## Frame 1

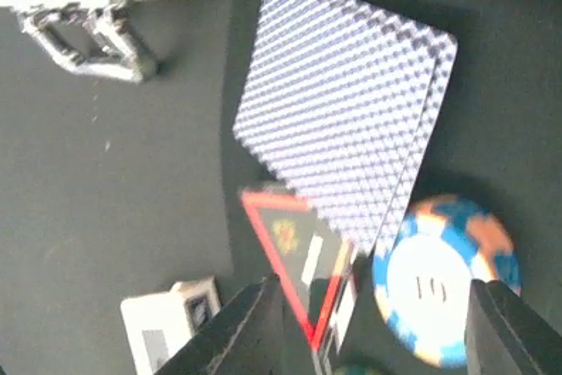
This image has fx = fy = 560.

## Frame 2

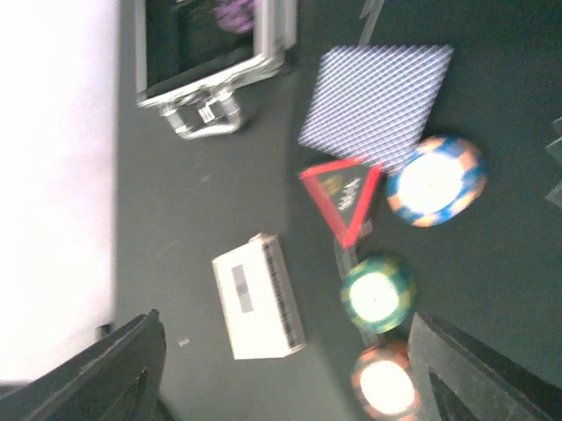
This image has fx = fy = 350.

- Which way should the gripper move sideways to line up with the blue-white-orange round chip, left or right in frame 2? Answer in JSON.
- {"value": "right"}
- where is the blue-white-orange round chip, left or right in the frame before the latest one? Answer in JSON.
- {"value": "right"}
